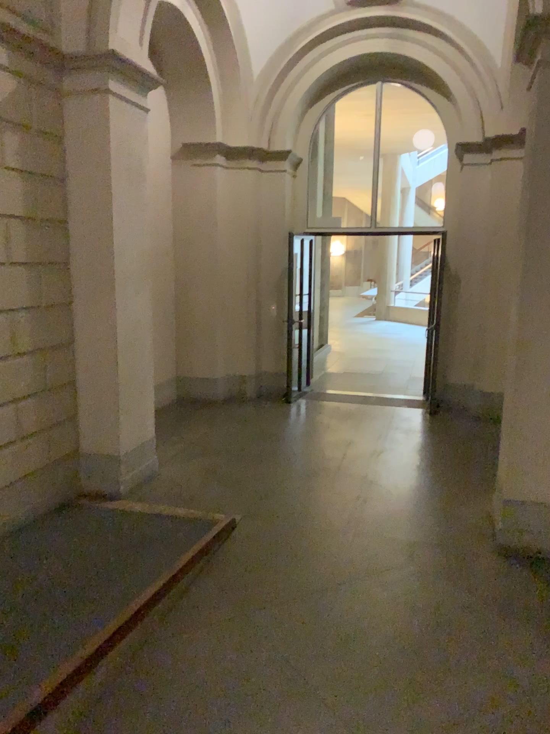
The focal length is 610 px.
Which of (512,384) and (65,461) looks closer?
(512,384)

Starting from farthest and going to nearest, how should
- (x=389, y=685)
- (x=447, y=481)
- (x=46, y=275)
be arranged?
1. (x=447, y=481)
2. (x=46, y=275)
3. (x=389, y=685)

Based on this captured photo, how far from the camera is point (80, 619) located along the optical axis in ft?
9.10

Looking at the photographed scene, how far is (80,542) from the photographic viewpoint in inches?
144

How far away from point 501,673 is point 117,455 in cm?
291

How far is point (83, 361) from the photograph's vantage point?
4.47 metres

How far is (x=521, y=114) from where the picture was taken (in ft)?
12.8

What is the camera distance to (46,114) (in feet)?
13.0

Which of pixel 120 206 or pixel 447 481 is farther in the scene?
pixel 447 481

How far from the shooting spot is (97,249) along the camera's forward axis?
430 cm

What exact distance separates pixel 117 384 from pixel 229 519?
4.15ft

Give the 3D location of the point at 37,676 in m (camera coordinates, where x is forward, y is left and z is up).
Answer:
(2.36, 0.92, -1.20)

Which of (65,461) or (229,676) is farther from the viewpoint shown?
(65,461)

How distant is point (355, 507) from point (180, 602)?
167 centimetres

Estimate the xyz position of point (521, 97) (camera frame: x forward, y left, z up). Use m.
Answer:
(3.85, -1.55, 1.69)

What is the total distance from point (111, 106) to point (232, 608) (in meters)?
3.29

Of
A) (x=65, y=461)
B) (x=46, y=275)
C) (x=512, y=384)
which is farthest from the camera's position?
(x=65, y=461)

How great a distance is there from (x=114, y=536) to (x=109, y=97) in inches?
114

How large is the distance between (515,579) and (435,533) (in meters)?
0.65

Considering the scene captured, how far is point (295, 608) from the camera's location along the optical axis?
316 cm

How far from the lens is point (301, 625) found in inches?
119

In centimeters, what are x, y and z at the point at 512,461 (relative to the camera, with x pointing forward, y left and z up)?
(377, -146, -60)

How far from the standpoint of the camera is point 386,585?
3395mm
